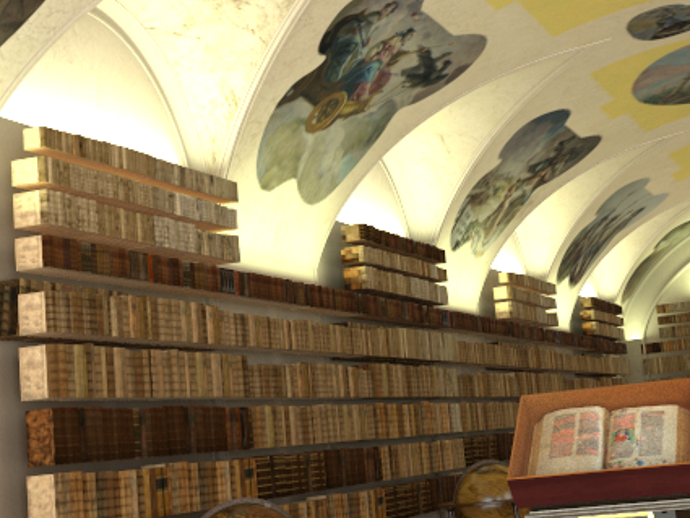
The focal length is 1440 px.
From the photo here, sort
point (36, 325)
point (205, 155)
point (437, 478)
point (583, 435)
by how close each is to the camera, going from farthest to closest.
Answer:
point (437, 478) → point (205, 155) → point (36, 325) → point (583, 435)

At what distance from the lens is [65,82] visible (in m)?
14.6

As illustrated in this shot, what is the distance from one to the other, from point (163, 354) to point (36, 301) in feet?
6.54

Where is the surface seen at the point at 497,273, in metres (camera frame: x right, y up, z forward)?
(3.11, -0.30, 29.21)

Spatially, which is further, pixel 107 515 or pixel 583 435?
pixel 107 515

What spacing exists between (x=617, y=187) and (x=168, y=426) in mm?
18176

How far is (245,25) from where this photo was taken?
15.8 m

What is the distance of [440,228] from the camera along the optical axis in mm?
23957

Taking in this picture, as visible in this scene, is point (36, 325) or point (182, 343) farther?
point (182, 343)

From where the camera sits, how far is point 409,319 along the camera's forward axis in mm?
21600

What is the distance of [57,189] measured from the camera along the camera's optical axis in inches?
521

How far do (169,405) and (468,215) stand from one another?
10.1 m

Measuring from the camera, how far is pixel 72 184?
13211 millimetres

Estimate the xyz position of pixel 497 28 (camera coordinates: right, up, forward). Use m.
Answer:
(2.03, 3.07, 18.97)

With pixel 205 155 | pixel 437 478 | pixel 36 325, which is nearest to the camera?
pixel 36 325

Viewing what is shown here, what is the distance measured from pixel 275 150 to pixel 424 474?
7.83m

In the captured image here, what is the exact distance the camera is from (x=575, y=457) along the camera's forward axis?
9.35 meters

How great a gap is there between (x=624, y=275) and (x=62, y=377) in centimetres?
2745

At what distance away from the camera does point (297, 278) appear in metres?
19.3

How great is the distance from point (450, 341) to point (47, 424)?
11.5 m

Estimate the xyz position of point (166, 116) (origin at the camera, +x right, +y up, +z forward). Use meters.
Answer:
(-2.02, 1.63, 16.52)

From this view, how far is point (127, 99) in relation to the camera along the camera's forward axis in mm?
15711

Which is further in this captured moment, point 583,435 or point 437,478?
point 437,478
